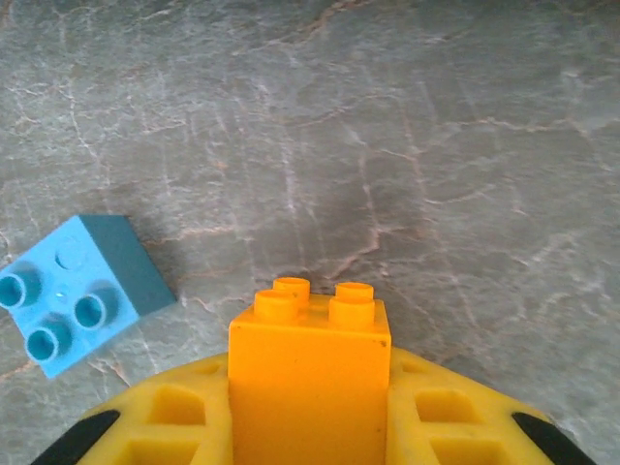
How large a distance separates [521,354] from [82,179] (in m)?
0.138

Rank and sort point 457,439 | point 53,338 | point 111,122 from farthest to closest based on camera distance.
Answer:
point 111,122
point 53,338
point 457,439

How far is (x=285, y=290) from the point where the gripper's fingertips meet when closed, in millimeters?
23

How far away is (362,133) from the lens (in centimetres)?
10.5

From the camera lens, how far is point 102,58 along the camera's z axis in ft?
0.379

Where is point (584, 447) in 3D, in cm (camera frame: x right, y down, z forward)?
(7.1, 5.7, 9.8)

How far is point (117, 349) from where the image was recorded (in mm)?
116

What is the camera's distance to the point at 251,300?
0.110 metres

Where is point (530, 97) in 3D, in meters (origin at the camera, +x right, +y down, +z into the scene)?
(0.057, -0.035, 0.099)

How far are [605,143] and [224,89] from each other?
104 millimetres

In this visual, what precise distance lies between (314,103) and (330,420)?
0.263ft

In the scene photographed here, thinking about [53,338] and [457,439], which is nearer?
[457,439]

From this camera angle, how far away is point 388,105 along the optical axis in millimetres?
104

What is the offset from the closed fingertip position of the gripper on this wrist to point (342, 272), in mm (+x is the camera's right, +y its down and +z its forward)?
(8, -23, 13)

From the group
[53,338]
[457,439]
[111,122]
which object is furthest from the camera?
[111,122]

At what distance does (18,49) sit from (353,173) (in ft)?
0.372

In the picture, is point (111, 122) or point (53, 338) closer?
point (53, 338)

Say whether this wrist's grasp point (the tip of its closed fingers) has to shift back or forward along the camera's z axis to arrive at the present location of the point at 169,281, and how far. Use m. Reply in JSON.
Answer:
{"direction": "forward", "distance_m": 0.020}

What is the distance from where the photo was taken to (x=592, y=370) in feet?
0.321

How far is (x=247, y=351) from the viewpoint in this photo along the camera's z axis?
7.2cm

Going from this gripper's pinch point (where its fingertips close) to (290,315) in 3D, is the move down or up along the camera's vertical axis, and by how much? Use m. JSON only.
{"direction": "up", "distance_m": 0.018}

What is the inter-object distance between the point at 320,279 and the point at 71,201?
8.2cm

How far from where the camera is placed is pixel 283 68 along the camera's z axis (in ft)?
0.353

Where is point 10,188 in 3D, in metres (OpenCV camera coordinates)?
(-0.098, -0.013, 0.121)

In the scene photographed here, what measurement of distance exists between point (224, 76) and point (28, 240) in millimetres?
82

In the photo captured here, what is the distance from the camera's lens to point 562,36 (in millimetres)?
97
